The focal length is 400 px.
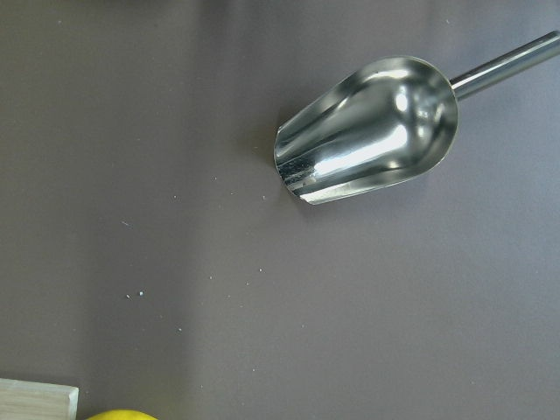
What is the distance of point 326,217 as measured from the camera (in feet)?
1.164

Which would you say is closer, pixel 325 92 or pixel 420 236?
pixel 325 92

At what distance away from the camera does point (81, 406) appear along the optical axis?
0.340 meters

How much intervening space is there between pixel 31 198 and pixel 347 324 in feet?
0.947

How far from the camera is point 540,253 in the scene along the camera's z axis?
37.1 centimetres

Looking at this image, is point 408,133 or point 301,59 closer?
point 408,133

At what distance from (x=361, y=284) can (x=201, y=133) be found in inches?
7.56

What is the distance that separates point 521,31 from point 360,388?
0.354 metres

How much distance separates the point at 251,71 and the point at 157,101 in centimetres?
8.3

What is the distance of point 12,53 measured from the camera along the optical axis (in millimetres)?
332

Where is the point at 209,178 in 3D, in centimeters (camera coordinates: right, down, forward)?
(-6.1, -2.6, 34.6)

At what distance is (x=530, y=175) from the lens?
369mm

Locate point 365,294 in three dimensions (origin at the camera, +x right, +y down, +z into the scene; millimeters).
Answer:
(75, 76, 359)

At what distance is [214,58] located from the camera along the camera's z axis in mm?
345

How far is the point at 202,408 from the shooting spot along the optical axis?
34.8 cm

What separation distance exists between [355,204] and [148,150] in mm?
184

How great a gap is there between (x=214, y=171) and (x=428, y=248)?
0.201 m

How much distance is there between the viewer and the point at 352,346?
0.358m

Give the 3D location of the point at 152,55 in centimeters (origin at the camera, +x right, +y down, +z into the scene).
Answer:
(-10.8, -12.9, 34.1)

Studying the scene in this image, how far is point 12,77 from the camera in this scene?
0.332 m
